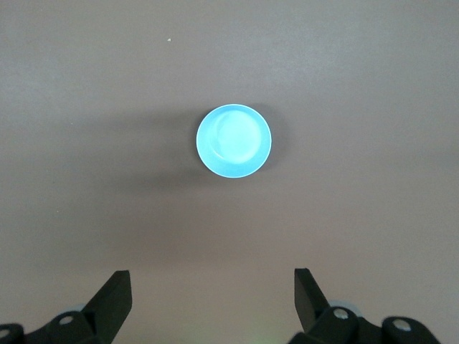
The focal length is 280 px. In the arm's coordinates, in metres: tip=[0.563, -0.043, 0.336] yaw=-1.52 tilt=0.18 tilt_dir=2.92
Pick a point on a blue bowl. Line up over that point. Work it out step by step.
Blue bowl: at (234, 140)
Going straight down, the gripper lands at: (232, 150)
Error right in the picture ≈ 0.004 m
Error up in the picture ≈ 0.018 m
Picture right, in the arm's axes = (cos(yaw), sin(yaw)) = (cos(-1.52), sin(-1.52)) = (0.051, -0.999)
Picture up, in the arm's axes = (-sin(yaw), cos(yaw)) = (0.999, 0.051)
Move = error right × picture right + error up × picture up = 0.004 × (0.051, -0.999) + 0.018 × (0.999, 0.051) = (0.018, -0.003) m
New position = tip + move = (0.563, -0.043) + (0.018, -0.003) = (0.581, -0.046) m
Length of the move = √(0.018² + (-0.003)²) = 0.018 m
Lined up before moving (within 0.02 m)? 0.018 < 0.02, so yes
